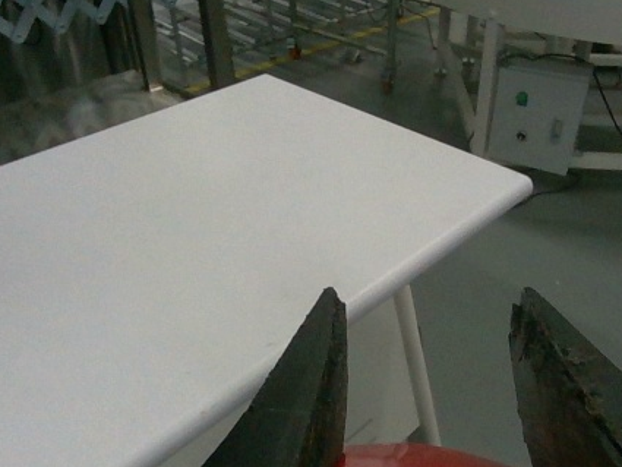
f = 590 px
Check whether the distance from the camera to pixel [609, 460] is below 0.04 m. Return a boolean.
=> False
Check whether the distance from the camera to pixel [230, 242] is below 1 m. Return a boolean.
=> True
Check whether the distance from the camera to pixel [239, 384] is below 0.71 m. Return a boolean.
=> True
Check whether the distance from the camera to pixel [387, 413] is below 0.5 m. Return a boolean.
=> False
Check whether the distance from the camera to pixel [243, 340] is below 0.2 m. Return a boolean.
=> False
Check whether the distance from the camera to pixel [186, 226] is below 1 m. Return a boolean.
=> True
